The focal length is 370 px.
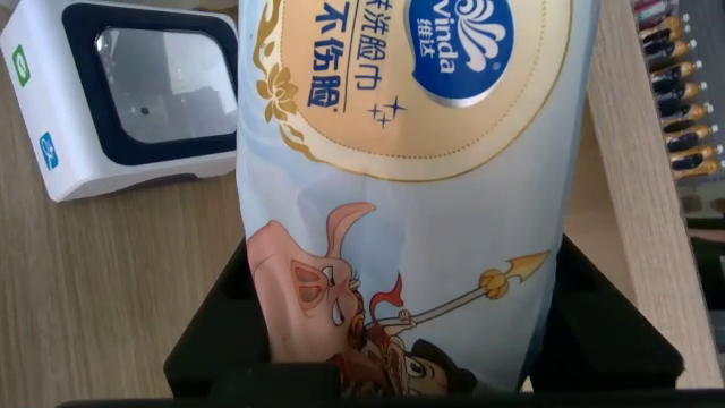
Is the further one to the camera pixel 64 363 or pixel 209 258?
pixel 209 258

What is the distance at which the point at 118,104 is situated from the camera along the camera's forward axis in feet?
0.630

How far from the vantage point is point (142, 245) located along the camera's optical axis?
0.245 metres

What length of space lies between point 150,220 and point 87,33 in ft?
0.387

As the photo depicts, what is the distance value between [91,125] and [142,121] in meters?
0.023

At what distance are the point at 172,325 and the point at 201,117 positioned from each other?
142 mm

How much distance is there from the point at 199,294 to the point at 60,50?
0.556ft

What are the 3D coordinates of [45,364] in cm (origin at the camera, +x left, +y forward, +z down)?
(17.1, 20.0, 8.7)

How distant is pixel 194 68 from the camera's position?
8.93 inches

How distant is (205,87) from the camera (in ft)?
0.756

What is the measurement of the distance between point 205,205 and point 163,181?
0.135 feet

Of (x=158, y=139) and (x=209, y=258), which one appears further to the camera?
(x=209, y=258)

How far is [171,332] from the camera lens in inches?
9.83

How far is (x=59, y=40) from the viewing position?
181 mm

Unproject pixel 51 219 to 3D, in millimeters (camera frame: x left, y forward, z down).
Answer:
(178, 212, 8)

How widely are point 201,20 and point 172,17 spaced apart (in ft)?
0.057

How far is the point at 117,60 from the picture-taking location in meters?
0.195

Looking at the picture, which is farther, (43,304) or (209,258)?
(209,258)

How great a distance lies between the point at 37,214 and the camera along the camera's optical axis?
0.207 m

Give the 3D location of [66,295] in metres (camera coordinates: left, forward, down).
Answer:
(0.169, 0.211, 0.052)

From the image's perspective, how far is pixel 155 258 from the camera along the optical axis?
0.823 feet
